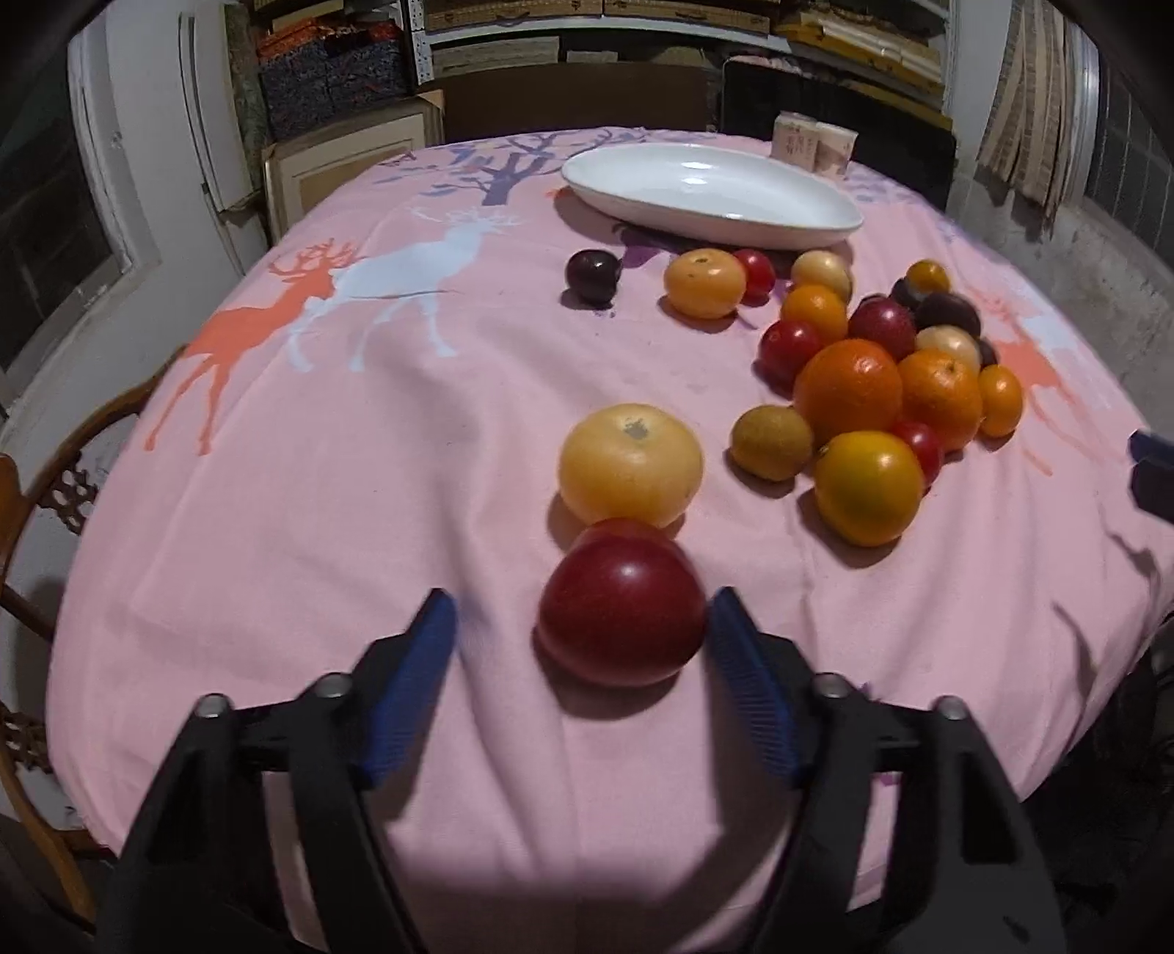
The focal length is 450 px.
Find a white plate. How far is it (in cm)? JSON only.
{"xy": [723, 197], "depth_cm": 33.5}
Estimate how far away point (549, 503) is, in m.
0.142
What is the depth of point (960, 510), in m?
0.132
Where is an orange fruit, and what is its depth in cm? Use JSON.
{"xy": [850, 389], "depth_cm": 13.2}
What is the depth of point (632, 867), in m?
0.074
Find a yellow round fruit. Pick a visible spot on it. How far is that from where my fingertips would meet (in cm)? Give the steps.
Where the fingertips would meet: pixel (579, 602), depth ≈ 13.1 cm
Yellow round fruit: pixel (633, 461), depth ≈ 11.9 cm
Ahead = object depth - fingertip depth = 11.9 - 13.1 = -1.2 cm
Right of the fingertips ≈ 1.4 cm
Down from the fingertips ≈ -4.1 cm
Total distance = sqrt(ahead^2 + right^2 + down^2) = sqrt((-1.2)^2 + 1.4^2 + (-4.1)^2) = 4.5 cm
